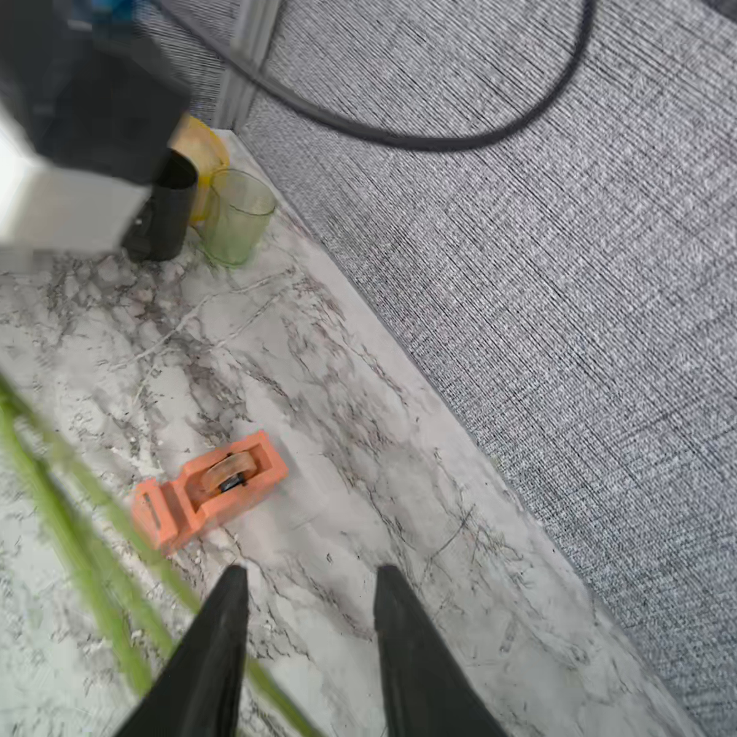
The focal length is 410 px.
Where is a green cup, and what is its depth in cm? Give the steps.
Location: (239, 203)
Edge pixels: (206, 206), (262, 232)
Apparent span = √((262 − 206)² + (232 − 206)²) = 62 px
Actual span ≈ 7.3 cm
Distance = focal length × actual span ÷ apparent span = 410 × 7.3 ÷ 62 = 48.3 cm
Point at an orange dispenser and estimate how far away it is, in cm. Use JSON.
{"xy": [223, 482], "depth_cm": 32.4}
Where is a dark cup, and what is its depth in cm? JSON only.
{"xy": [153, 239], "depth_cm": 48.3}
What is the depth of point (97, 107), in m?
0.076
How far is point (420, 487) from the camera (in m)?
0.490
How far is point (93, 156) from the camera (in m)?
0.082
